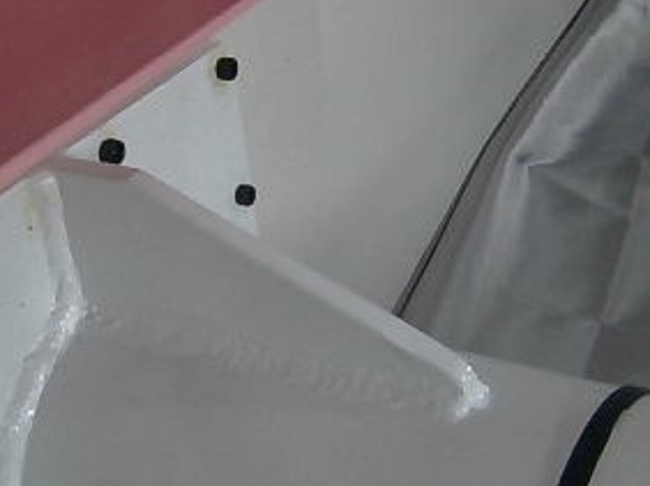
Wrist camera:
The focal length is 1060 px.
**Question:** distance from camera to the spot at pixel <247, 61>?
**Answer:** Looks like 499 millimeters.

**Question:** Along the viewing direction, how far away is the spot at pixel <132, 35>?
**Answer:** Estimated at 275 millimeters.

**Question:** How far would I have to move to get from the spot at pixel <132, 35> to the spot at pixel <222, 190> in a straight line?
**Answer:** 200 millimeters or so.

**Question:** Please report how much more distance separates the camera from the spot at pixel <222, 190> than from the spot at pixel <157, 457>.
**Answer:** Roughly 126 millimeters.

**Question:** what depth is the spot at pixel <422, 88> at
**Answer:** That's 703 millimeters.

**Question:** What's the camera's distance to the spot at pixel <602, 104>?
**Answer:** About 922 millimeters.

